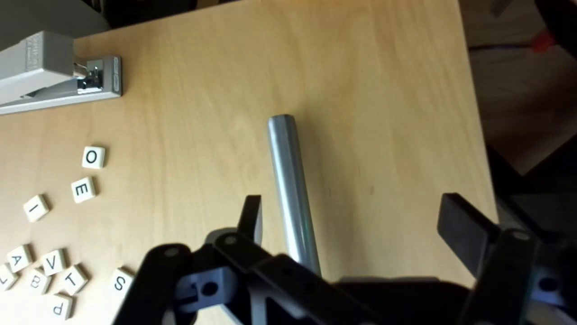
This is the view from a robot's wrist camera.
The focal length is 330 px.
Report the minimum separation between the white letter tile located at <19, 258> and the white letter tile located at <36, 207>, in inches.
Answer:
approx. 0.8 inches
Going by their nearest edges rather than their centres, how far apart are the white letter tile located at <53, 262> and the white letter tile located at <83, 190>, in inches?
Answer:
approx. 1.7 inches
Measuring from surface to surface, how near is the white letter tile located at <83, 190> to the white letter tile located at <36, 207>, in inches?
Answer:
approx. 1.1 inches
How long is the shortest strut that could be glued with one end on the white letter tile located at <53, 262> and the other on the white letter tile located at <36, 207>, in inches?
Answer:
approx. 1.3 inches
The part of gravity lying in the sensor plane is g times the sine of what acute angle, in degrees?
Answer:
approx. 13°
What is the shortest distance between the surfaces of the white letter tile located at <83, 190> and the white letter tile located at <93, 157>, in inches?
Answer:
approx. 0.3 inches
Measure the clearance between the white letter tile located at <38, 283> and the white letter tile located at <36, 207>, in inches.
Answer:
approx. 1.7 inches
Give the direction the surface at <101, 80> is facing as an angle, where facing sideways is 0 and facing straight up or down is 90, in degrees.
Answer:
approx. 83°
